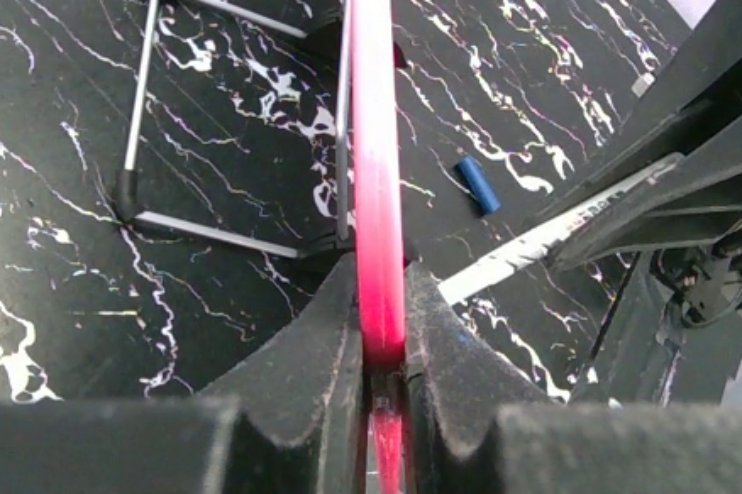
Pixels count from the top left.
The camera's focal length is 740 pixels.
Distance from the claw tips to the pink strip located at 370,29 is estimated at 6.0 cm.
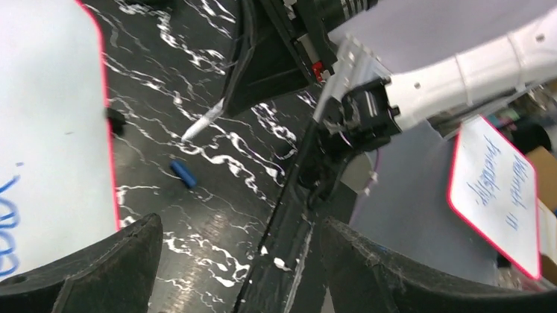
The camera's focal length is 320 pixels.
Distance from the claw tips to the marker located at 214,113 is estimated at 16.9 cm.
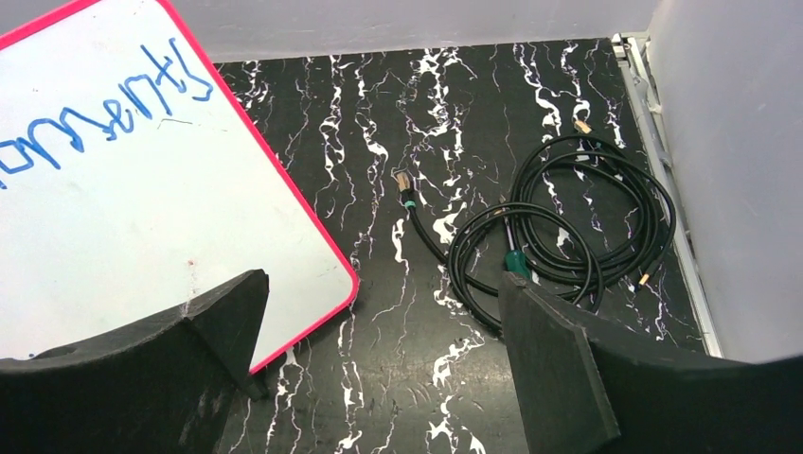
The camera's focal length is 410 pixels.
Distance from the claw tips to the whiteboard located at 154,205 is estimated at 23.6 cm.
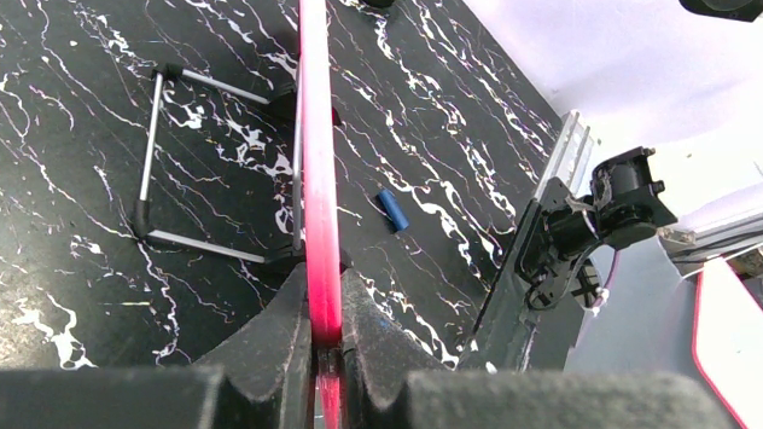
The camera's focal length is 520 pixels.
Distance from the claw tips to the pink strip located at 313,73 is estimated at 6.3 cm.
